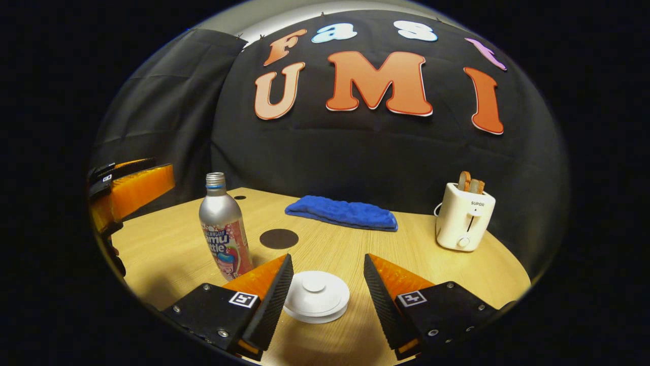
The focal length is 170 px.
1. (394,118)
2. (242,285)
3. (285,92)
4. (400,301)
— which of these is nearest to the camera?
(400,301)

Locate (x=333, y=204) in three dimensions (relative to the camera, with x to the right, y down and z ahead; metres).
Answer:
(0.023, 0.069, 0.561)

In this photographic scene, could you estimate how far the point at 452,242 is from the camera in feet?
0.921

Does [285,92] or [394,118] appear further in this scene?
[285,92]

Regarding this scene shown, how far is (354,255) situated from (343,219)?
0.531 ft

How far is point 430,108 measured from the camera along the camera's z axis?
1.251ft

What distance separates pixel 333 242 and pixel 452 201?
312mm

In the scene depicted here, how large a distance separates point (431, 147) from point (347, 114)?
1.033 ft

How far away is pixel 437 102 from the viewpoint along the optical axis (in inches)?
14.20

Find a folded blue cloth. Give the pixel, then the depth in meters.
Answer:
(342, 211), 0.504 meters

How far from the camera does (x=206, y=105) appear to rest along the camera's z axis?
675 mm

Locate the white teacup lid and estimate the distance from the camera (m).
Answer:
(316,297), 0.140 m

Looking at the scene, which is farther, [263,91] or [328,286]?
[263,91]

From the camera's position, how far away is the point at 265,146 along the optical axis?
690 mm

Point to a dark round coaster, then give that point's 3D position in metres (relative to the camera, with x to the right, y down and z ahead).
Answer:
(278, 239), at (-0.117, 0.143, 0.362)

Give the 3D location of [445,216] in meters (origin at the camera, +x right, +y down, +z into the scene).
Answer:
(0.305, 0.085, 0.330)

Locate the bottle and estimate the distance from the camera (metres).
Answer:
[224, 231], 0.162 metres

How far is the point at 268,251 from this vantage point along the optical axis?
306mm

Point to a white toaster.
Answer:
[465, 219]

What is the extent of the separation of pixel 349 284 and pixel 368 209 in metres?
0.339

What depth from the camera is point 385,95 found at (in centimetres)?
43.9

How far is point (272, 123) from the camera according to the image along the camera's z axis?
25.38 inches

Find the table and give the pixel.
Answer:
(167, 254)
